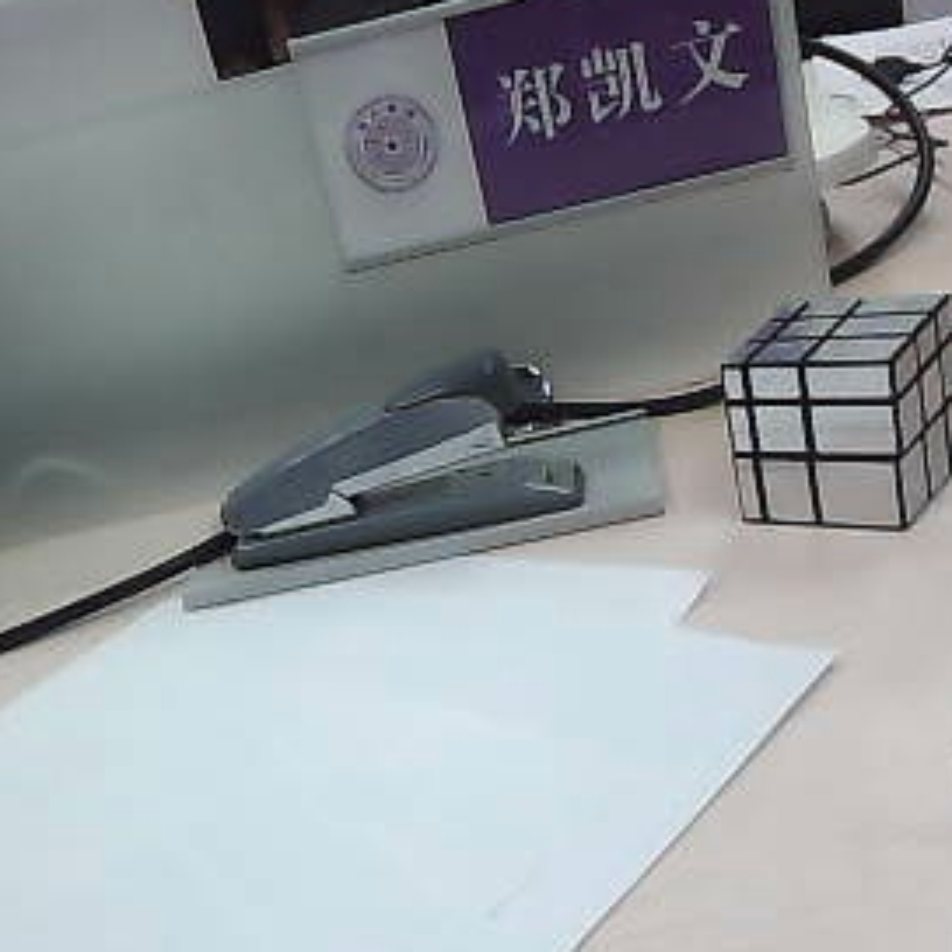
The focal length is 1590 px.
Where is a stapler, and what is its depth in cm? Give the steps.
Pixel: (421, 467)
Opposite edges: (385, 400), (411, 537)
Size in the image = √((411 - 385)² + (537 - 400)²) = 139 px
Actual size ≈ 5.1 cm
Distance from the camera = focal length × actual size / size in the image = 1590 × 5.1 / 139 = 58.3 cm
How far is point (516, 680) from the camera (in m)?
0.486
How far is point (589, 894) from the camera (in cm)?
38.5
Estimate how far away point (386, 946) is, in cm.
38.6
